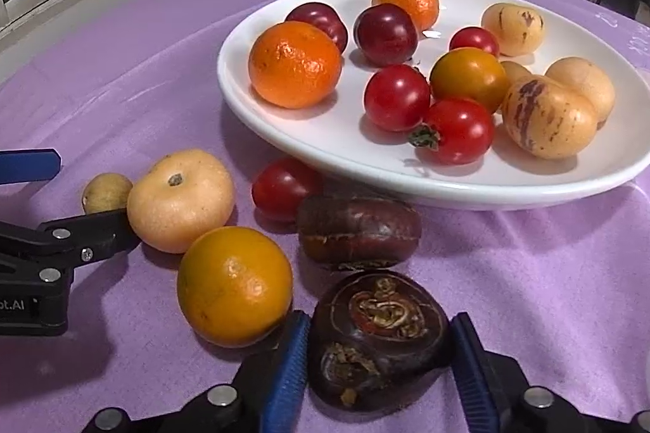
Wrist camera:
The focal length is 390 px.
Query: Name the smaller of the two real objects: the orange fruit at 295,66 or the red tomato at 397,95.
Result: the red tomato
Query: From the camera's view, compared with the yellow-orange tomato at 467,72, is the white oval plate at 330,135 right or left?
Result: left
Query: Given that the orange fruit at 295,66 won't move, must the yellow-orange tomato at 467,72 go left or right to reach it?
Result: left
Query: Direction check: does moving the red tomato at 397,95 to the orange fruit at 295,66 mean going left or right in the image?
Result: left
